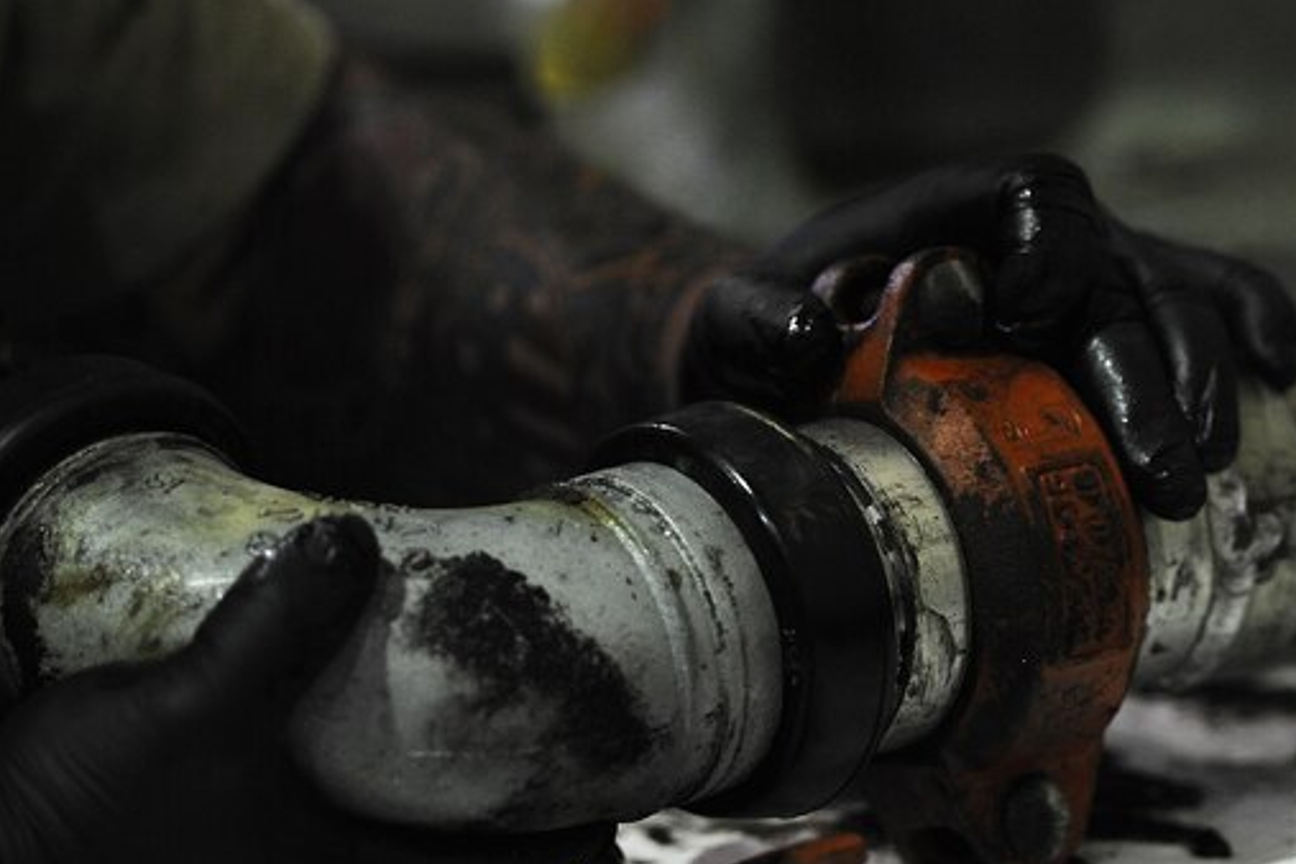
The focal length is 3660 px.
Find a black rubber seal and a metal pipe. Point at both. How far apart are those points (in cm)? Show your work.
Black rubber seal: at (801, 586), depth ~ 94.0 cm
Metal pipe: at (481, 624), depth ~ 91.6 cm
Difference in the image plane ~ 8.1 cm
Depth difference = 94.0 - 91.6 = 2.4 cm
Straight-line distance = sqrt(difference in the image plane**2 + depth difference**2) = sqrt(8.1**2 + 2.4**2) = 8.4 cm
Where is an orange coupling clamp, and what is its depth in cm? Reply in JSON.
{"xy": [1016, 589], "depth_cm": 97.6}
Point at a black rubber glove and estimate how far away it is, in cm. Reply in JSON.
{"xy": [198, 819], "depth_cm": 89.5}
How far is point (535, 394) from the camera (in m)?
1.28
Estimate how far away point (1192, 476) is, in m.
1.01
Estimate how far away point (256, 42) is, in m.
1.35
